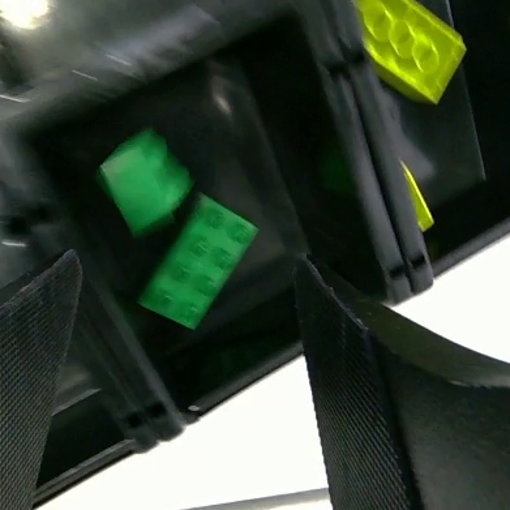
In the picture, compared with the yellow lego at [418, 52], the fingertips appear lower.
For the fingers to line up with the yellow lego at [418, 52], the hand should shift 10.8 centimeters to the right.
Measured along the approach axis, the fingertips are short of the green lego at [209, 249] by 6.3 centimeters.
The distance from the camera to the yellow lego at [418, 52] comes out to 24.8 centimeters.
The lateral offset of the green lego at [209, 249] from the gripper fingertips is 0.7 centimeters to the right.
